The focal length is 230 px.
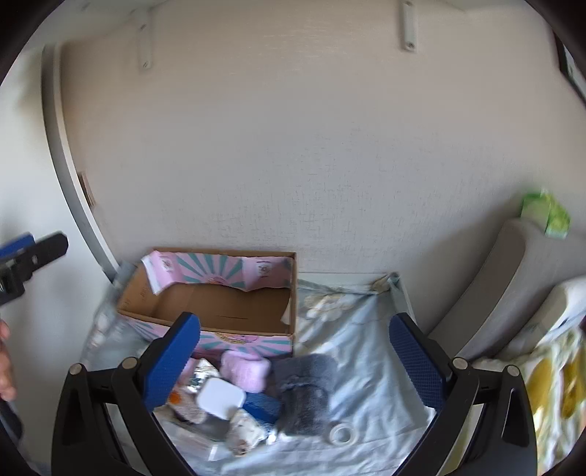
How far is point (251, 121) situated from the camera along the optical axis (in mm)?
265

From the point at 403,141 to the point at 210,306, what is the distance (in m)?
0.45

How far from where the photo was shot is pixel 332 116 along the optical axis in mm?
262

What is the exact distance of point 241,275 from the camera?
0.41 metres

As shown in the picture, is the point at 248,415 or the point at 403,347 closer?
the point at 403,347

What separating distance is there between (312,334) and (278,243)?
0.17 meters

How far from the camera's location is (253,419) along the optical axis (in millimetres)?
232

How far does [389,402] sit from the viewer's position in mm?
268

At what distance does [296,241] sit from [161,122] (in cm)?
29.9

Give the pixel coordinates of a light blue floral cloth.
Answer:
[366,348]

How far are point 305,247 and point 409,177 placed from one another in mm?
218

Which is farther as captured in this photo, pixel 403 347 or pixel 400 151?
pixel 400 151

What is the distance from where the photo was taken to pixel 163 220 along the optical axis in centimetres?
35.3

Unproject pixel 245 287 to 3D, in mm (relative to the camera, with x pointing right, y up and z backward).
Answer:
(-94, -77, -433)

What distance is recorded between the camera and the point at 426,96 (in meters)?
0.23

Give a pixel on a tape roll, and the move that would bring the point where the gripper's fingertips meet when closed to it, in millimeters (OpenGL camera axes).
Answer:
(341, 433), offset (70, -233, -111)

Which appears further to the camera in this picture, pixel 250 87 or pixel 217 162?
pixel 217 162

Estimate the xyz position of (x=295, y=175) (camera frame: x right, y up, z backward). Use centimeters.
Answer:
(0.4, 10.7, -31.7)

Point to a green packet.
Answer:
[546, 214]

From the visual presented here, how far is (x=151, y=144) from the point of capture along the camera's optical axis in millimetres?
266
